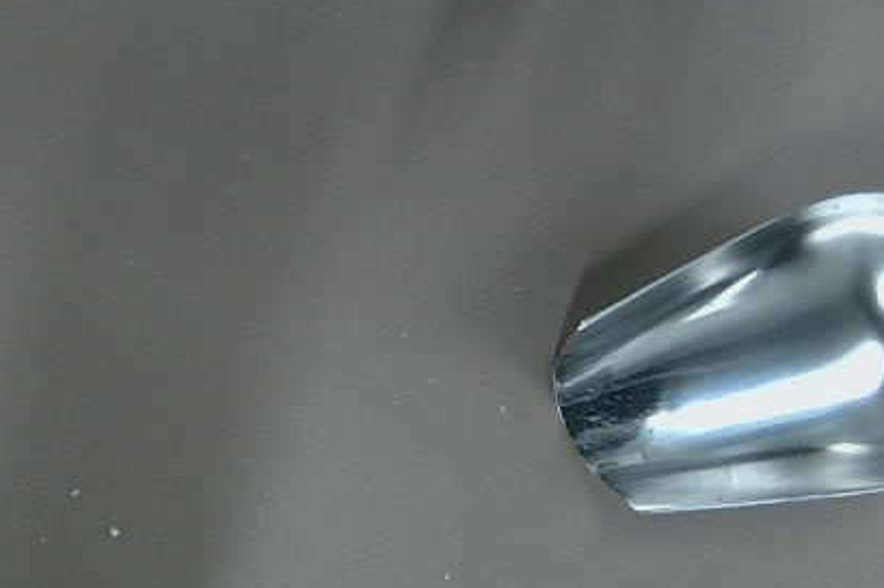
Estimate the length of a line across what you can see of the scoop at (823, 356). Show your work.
Actual size ≈ 9.8 cm
Edge pixels: (807, 207), (838, 495)
Apparent size = sqrt((838 - 807)^2 + (495 - 207)^2) = 290 px
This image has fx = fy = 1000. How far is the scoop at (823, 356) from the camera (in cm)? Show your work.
Depth = focal length * actual size / apparent size = 1000 * 9.8 / 290 = 33.8 cm
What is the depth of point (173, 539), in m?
0.354
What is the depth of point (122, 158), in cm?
34.7
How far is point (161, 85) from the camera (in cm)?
34.6
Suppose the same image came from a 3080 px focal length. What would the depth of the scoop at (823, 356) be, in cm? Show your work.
Depth = focal length * actual size / apparent size = 3080 * 9.8 / 290 = 104.1 cm
